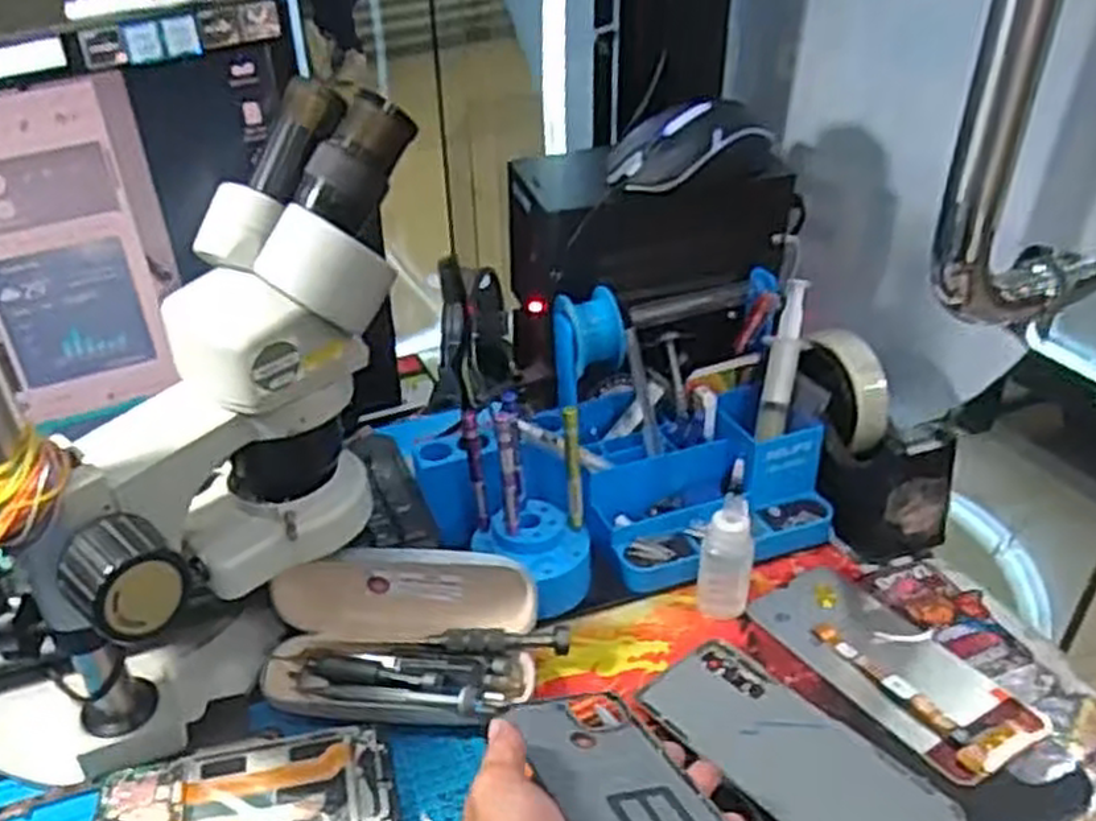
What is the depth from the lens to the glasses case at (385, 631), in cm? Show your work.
Opposite edges: (263, 667), (537, 681)
Real span across the line of sight ≈ 16.0 cm
Span in pixels = √((537 - 263)² + (681 - 667)²) = 274 px
Focal length ≈ 920 px
Distance from the camera = focal length × real span / span in pixels = 920 × 16.0 / 274 = 53.7 cm
